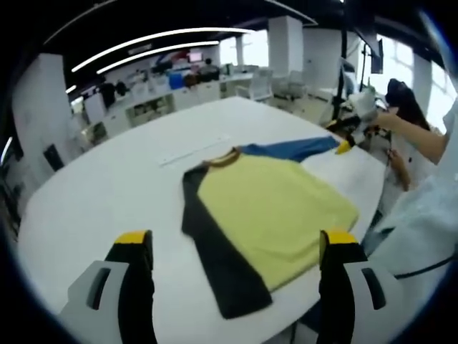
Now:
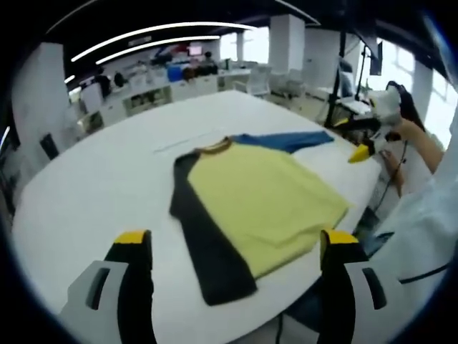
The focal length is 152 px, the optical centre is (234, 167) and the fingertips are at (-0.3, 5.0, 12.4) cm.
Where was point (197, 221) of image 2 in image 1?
[208, 235]
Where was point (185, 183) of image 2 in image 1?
[195, 199]
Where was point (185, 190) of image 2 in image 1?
[196, 206]
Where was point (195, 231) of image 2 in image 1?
[207, 246]
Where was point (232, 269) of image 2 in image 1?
[246, 283]
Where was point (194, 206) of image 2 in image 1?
[204, 221]
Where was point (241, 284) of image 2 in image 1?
[256, 297]
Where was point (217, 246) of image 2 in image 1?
[231, 261]
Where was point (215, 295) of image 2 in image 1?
[231, 309]
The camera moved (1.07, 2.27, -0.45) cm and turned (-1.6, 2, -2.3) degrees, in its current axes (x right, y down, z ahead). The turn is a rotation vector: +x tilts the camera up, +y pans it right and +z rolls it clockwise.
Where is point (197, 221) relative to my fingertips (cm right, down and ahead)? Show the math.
Match in image 1: (208, 235)
Lens distortion: too large to triangulate
Depth ≈ 27.6 cm
Right of the camera ≈ -7.2 cm
Down from the camera ≈ 10.5 cm
Offset = (right, down, depth) − fingertips = (-7.2, 10.5, 27.6) − (-0.3, 5.0, 12.4) = (-6.9, 5.5, 15.2) cm
Would closing now pinch that exact spot? no
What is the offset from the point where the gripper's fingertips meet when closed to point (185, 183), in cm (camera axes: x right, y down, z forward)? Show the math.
Match in image 1: (195, 199)
Lens distortion: small
Corrected for the turn = (195, 199) rotated by (1.6, -2, 2.3) degrees = (188, 193)
Shift in y = 193 − 183 = 10 px
Pixels from centre = 193 − 167 = 26 px
Depth = (focal length × move down − pixels from centre × move ahead) / shift = (152 × 2.27 − 26 × (-0.45)) / 10 = (345.04 − (-11.7)) / 10 = 356.74 / 10 = 35.7 cm
Right of the camera ≈ -12.0 cm
Down from the camera ≈ 4.0 cm
Offset = (right, down, depth) − fingertips = (-12.0, 4.0, 35.7) − (-0.3, 5.0, 12.4) = (-11.7, -1.0, 23.3) cm
Would closing now pinch that exact spot? no
